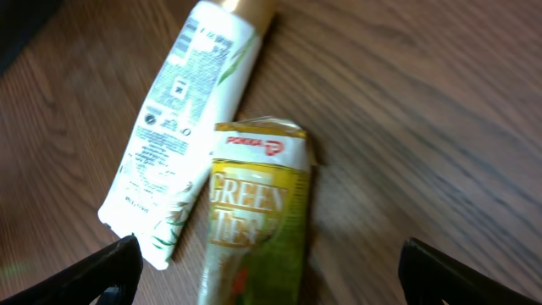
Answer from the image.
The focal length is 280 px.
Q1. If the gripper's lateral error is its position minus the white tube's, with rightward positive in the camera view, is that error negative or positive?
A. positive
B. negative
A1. A. positive

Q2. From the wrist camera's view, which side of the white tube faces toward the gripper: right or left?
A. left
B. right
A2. B. right

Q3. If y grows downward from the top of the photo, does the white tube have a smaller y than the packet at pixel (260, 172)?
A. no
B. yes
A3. B. yes

